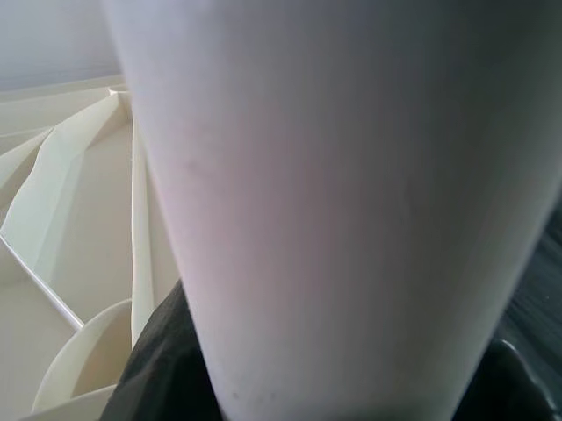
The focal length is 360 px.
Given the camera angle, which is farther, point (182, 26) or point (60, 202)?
point (60, 202)

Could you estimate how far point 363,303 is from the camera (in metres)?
0.05

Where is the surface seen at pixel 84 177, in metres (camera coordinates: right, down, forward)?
(-0.130, -0.019, 0.234)

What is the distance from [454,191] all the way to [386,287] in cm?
1.6

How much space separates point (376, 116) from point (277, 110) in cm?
1.2

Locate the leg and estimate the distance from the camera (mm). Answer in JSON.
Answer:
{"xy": [326, 201], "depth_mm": 46}

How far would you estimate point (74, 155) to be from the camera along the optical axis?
258mm

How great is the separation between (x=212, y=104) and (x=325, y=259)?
0.03m

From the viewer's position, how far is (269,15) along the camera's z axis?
39 millimetres

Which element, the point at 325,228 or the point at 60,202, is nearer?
the point at 325,228

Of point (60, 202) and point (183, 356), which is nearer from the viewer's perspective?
point (183, 356)

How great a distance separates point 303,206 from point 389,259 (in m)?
0.01

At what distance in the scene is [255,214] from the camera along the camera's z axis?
0.161 ft

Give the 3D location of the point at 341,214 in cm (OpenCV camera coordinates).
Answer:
(0.8, 0.1, 4.7)

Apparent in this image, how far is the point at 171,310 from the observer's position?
0.219 feet

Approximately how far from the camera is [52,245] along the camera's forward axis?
17.9cm

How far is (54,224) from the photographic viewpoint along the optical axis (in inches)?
7.67

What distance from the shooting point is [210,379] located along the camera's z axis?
64 millimetres
